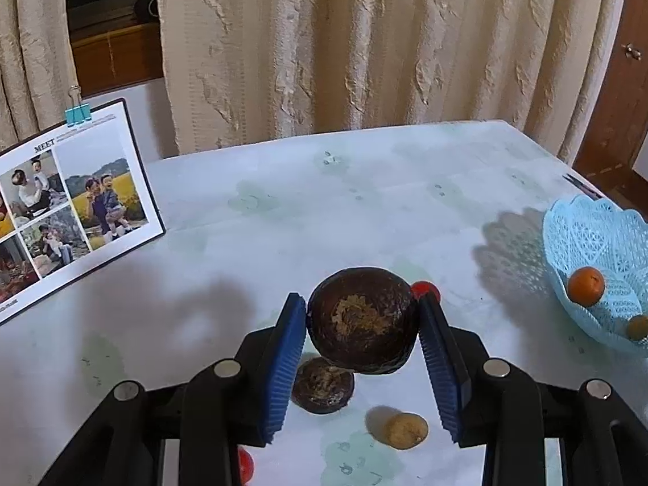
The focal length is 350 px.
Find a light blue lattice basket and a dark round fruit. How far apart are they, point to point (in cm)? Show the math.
Light blue lattice basket: pixel (603, 235), depth ≈ 34.3 cm
Dark round fruit: pixel (363, 313), depth ≈ 11.4 cm
Difference in the image plane ≈ 28.7 cm
Depth difference = 34.3 - 11.4 = 22.9 cm
Straight-line distance = √(difference in the image plane² + depth difference²) = √(28.7² + 22.9²) = 36.7 cm
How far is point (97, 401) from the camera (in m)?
0.17
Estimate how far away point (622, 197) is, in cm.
194.3
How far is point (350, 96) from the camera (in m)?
0.63
